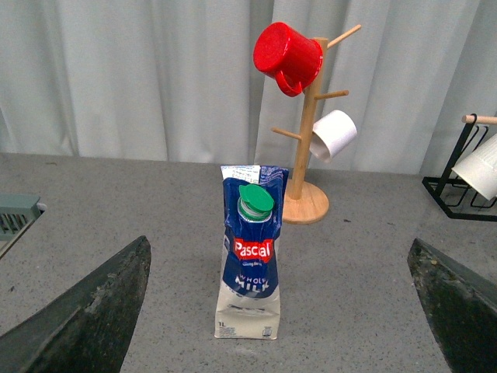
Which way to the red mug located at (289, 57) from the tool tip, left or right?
right
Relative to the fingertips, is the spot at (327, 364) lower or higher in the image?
lower
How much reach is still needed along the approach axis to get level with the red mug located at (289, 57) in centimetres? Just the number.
33.7
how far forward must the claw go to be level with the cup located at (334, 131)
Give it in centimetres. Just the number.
41.3
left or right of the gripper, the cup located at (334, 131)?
right
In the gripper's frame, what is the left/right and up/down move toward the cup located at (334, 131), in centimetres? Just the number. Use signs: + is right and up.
13.2, -10.4
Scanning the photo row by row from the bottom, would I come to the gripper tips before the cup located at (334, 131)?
yes
